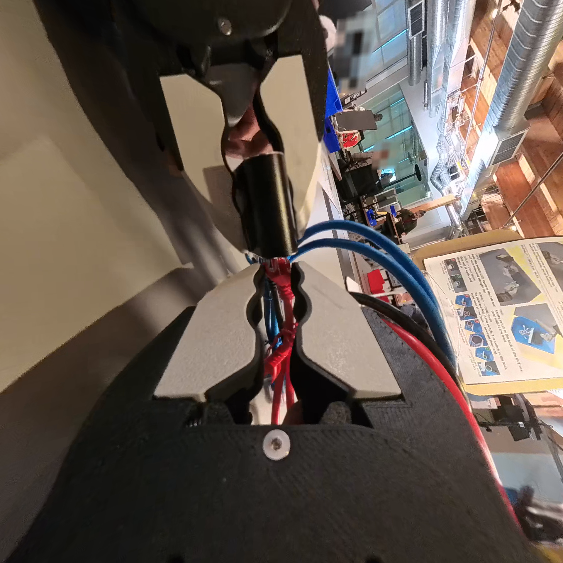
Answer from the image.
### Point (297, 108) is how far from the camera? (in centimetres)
12.4

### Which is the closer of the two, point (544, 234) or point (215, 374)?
point (215, 374)

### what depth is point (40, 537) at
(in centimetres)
4.1

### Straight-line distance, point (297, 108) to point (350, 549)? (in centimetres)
16.0

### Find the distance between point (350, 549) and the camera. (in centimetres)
3.8

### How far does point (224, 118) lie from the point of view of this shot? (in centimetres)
12.0

